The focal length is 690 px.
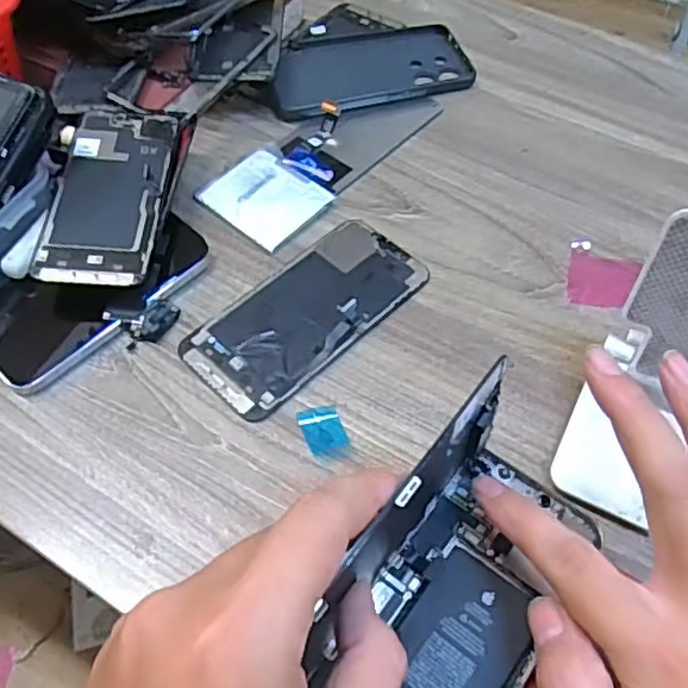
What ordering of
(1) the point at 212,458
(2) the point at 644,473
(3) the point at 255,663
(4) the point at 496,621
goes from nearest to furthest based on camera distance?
(3) the point at 255,663
(2) the point at 644,473
(4) the point at 496,621
(1) the point at 212,458

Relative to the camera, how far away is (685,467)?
23.8cm

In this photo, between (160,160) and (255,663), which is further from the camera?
(160,160)

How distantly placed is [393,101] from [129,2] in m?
0.20

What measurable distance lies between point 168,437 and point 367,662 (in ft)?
0.67

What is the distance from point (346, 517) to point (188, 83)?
404mm

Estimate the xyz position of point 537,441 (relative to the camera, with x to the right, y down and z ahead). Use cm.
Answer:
(10.8, 5.4, 38.2)

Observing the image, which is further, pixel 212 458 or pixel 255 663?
pixel 212 458

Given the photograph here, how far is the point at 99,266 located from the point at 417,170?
23.5 cm

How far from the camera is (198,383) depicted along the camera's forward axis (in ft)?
1.31

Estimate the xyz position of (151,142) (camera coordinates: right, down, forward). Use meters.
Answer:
(-0.127, -0.134, 0.455)

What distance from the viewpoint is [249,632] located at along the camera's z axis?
17.4 centimetres

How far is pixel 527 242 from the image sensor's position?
466 millimetres

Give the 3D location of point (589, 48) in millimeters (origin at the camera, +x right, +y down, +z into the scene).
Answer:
(214, -258, 598)

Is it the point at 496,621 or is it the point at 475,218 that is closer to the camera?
the point at 496,621

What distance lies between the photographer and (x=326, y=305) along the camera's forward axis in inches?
17.01

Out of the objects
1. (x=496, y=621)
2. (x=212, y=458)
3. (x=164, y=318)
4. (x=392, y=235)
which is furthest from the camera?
(x=392, y=235)

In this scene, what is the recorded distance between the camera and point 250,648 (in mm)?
173

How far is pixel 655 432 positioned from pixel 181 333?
0.904ft

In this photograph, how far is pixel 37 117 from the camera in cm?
41.4

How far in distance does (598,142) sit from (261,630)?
46.8 cm

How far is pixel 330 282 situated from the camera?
1.453 ft

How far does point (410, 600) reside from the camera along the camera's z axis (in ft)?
0.95
